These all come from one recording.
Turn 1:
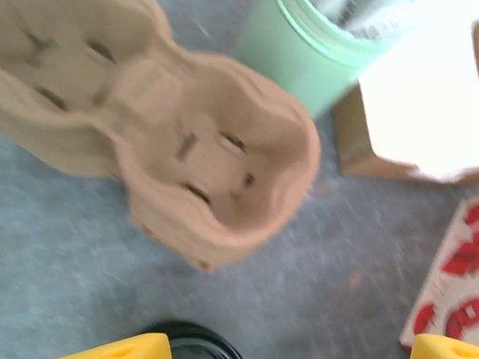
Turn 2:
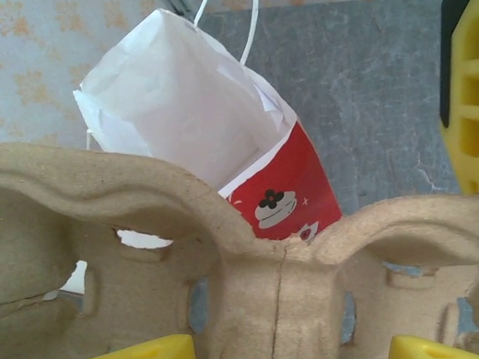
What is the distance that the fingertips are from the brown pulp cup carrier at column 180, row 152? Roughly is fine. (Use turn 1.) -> My estimate: 179mm.
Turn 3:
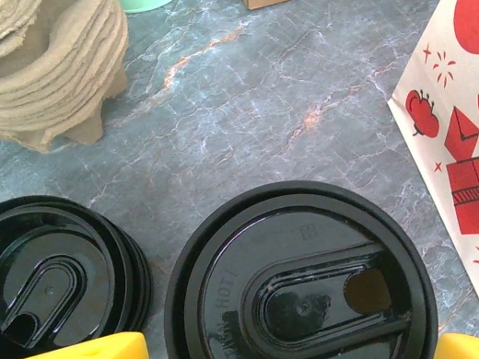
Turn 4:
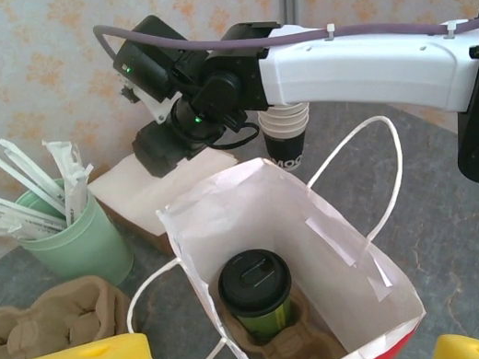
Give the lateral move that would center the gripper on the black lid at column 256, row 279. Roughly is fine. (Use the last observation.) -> Just about 40mm left.
